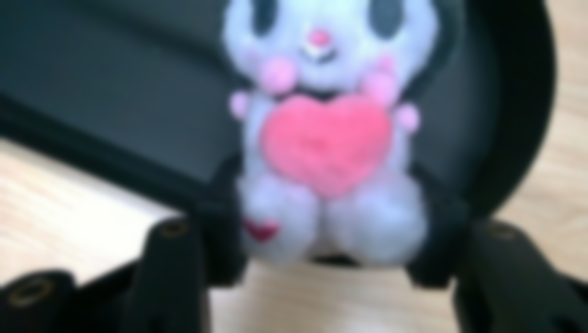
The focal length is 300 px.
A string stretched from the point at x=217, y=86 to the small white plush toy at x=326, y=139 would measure 9.8 centimetres.
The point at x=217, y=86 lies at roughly 14.0 centimetres from the camera.
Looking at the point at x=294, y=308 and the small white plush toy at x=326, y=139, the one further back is the point at x=294, y=308.
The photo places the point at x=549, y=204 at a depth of 14.5 centimetres.
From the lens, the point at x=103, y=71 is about 13.9 centimetres away.
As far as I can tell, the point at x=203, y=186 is 13.8 centimetres from the camera.
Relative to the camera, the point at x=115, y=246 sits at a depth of 13.9 centimetres.
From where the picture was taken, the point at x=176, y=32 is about 14.0 centimetres away.
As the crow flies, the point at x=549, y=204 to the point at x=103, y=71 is 22.2 centimetres.
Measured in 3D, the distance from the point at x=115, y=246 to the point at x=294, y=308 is 8.8 centimetres.
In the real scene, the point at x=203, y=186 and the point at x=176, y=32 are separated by 7.3 centimetres, point to point.
